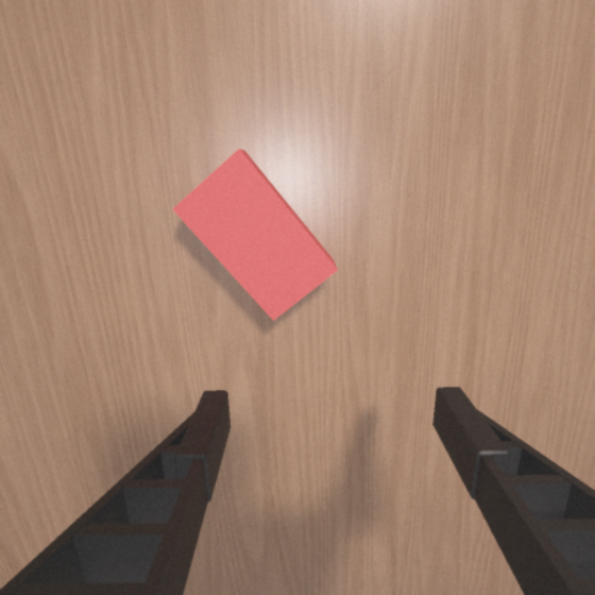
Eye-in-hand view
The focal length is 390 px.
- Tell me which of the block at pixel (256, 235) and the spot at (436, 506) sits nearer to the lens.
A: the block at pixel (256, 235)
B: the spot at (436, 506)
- A
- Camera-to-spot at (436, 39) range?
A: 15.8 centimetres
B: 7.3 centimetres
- A
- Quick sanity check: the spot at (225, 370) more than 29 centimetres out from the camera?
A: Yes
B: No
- B
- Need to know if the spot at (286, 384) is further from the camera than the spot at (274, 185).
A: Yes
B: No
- A
